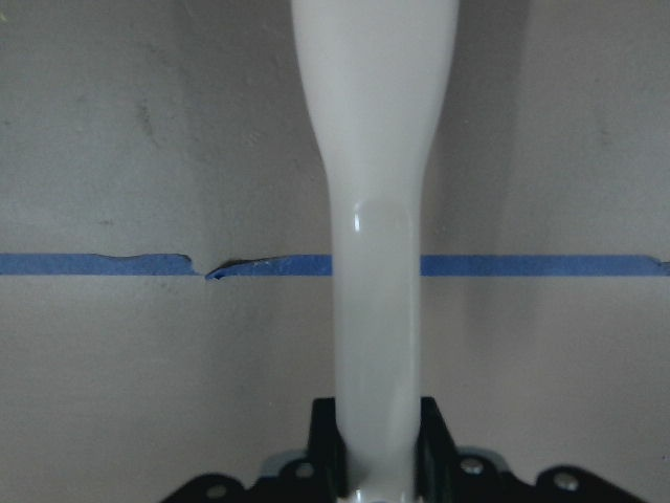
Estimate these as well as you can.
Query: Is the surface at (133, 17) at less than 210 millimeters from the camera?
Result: Yes
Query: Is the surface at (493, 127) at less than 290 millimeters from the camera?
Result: Yes
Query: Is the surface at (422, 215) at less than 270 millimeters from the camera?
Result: Yes
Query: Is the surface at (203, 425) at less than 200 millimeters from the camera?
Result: No
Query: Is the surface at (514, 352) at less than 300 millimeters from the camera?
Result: Yes
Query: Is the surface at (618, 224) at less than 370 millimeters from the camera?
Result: Yes
